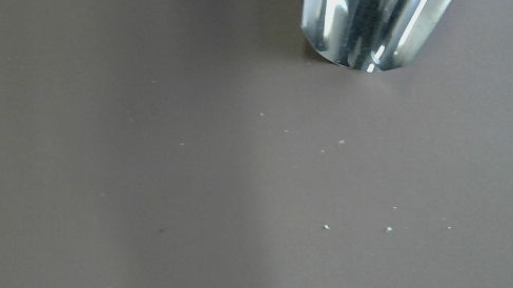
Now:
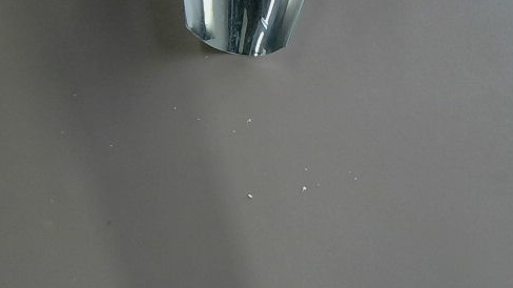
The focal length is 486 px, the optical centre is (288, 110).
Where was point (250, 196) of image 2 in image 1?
[326, 227]
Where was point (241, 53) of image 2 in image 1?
[351, 66]
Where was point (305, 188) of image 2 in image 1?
[390, 229]
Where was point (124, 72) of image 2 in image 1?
[214, 64]
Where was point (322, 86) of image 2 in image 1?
[430, 119]
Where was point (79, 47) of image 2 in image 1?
[170, 29]
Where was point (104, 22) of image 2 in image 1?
[203, 6]
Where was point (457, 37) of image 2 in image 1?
out of view
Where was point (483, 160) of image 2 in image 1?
out of view
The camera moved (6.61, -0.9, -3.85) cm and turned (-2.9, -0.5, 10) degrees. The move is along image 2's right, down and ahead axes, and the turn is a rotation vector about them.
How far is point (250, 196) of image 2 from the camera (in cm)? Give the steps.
Match in image 1: (326, 227)
Lens distortion: small
Corrected for the turn = (326, 227) rotated by (2.9, 0.5, -10) degrees = (347, 193)
Shift in x = 347 - 250 = 97 px
Pixels from centre = 347 - 288 = 59 px
Depth = (focal length × move right - pixels from centre × move ahead) / shift = (486 × 6.61 - 59 × (-3.85)) / 97 = (3212.46 - (-227.15)) / 97 = 3439.61 / 97 = 35.5 cm
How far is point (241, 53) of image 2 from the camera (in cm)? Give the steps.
Match in image 1: (351, 66)
Lens distortion: small
Corrected for the turn = (351, 66) rotated by (2.9, 0.5, -10) degrees = (345, 30)
Shift in x = 345 - 241 = 104 px
Pixels from centre = 345 - 288 = 57 px
Depth = (focal length × move right - pixels from centre × move ahead) / shift = (486 × 6.61 - 57 × (-3.85)) / 104 = (3212.46 - (-219.45)) / 104 = 3431.91 / 104 = 33.0 cm
